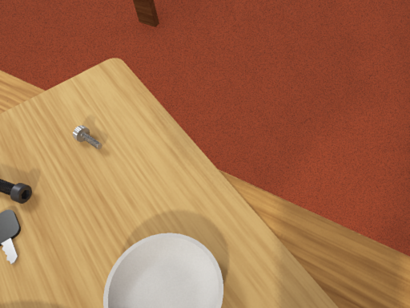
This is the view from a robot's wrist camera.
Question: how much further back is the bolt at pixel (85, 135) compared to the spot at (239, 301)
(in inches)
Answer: The bolt at pixel (85, 135) is farther by 3.4 inches.

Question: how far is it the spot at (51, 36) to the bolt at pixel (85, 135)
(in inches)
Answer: ~70.7 inches

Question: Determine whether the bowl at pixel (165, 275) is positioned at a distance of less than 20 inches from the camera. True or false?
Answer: true

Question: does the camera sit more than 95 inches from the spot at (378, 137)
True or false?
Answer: false

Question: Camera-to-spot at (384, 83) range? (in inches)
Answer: Depth: 58.3 inches.

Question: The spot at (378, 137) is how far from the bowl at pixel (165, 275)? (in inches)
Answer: About 49.3 inches apart.

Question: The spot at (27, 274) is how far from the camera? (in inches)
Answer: Roughly 11.0 inches from the viewpoint.

